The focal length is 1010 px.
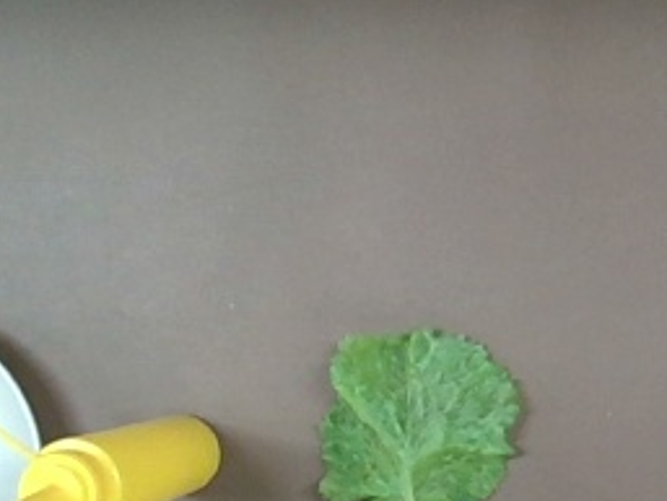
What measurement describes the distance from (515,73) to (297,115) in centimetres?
13.2

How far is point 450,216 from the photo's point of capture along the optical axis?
594 millimetres

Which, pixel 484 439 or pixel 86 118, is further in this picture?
pixel 86 118

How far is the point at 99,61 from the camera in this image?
65.5 cm

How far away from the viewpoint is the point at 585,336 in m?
0.569

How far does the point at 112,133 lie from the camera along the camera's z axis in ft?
2.129

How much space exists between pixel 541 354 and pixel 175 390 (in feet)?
0.727

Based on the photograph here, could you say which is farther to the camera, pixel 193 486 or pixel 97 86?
pixel 97 86

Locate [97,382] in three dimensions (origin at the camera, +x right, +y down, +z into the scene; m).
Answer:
(-0.140, 0.082, 0.639)

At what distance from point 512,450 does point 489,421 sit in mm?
22

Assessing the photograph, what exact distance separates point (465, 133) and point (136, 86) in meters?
0.203

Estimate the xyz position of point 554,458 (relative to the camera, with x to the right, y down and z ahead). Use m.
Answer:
(0.128, 0.121, 0.568)

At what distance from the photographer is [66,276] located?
0.649 m

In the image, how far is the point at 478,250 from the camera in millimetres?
588

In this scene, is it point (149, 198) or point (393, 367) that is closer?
point (393, 367)

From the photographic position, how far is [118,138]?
0.648 m

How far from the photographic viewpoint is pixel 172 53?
2.113 ft

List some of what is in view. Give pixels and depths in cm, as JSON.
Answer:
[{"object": "yellow squeeze bottle", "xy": [120, 476], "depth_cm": 49.1}, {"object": "lettuce leaf", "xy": [421, 460], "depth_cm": 56.6}]
